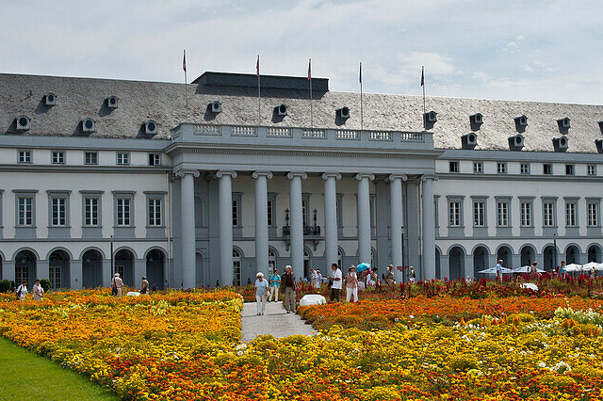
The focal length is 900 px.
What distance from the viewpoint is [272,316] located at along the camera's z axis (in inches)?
1298

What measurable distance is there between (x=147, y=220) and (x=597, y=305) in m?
41.8

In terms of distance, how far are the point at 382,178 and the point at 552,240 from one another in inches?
616

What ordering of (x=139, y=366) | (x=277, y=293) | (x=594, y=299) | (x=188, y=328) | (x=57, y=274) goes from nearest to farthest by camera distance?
(x=139, y=366), (x=188, y=328), (x=594, y=299), (x=277, y=293), (x=57, y=274)

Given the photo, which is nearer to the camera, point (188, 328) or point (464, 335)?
point (464, 335)

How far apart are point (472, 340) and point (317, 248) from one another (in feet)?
157

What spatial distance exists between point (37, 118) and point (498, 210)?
3517 cm

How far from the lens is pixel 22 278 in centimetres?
6155

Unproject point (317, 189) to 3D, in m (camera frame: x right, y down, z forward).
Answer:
(1.17, -0.80, 67.08)

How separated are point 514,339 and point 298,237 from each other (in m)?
44.6

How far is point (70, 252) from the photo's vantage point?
203 feet

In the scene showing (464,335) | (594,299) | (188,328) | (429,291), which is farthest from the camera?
(429,291)

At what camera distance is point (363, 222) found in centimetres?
6397

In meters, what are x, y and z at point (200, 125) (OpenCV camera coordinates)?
(-6.73, -4.98, 61.34)

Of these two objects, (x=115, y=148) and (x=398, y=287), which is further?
(x=115, y=148)

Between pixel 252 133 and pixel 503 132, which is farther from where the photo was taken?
pixel 503 132

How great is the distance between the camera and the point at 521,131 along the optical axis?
243ft

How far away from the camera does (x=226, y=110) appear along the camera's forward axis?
66953 mm

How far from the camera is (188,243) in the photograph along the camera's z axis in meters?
60.4

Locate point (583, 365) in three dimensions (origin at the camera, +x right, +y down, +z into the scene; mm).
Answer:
(4567, 2676, 14255)

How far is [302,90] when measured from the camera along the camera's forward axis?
70186 millimetres

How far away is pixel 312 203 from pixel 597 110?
28.8 metres

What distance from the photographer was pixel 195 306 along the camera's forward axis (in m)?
35.9
